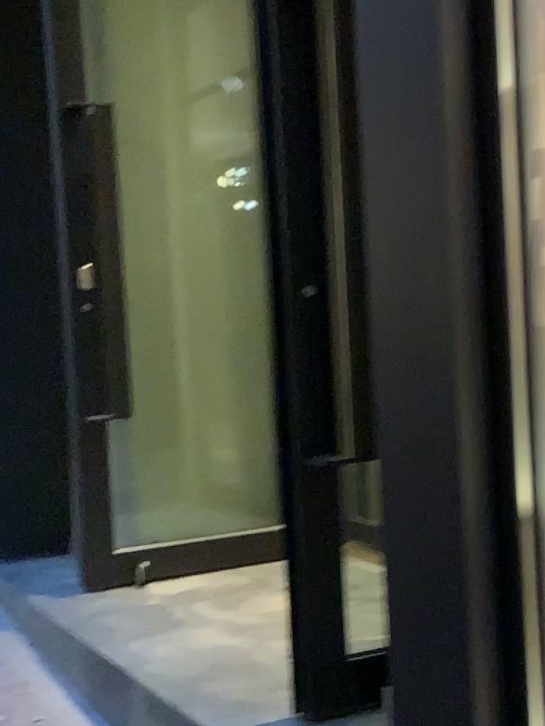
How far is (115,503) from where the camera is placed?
436cm

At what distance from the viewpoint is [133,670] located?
123 inches

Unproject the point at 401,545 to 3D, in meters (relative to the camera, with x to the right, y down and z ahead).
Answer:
(0.19, 0.27, 1.90)

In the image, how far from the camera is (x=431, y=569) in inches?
74.1

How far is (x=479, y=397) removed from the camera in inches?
73.5

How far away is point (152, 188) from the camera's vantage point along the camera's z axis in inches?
171

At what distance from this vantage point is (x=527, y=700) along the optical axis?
197 cm

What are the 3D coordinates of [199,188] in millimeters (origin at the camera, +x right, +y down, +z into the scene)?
(-250, -600, 4361)

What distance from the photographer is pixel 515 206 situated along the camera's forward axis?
1.80 meters

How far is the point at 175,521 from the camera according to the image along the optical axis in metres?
4.40

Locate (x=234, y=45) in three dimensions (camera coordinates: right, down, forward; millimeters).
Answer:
(-131, -1118, 4450)

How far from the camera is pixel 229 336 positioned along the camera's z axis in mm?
4351
